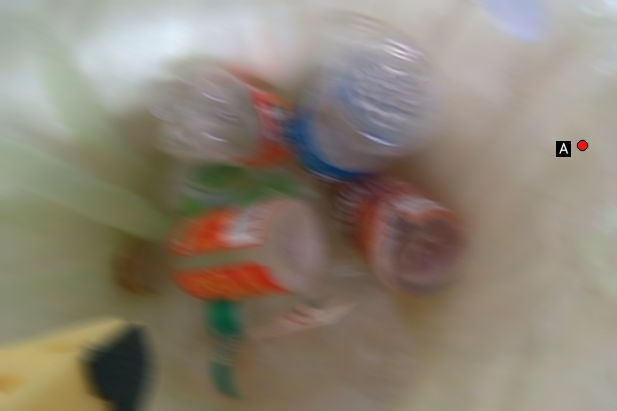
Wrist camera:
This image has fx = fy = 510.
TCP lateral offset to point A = right by 0.083 metres
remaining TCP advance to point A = 0.126 metres
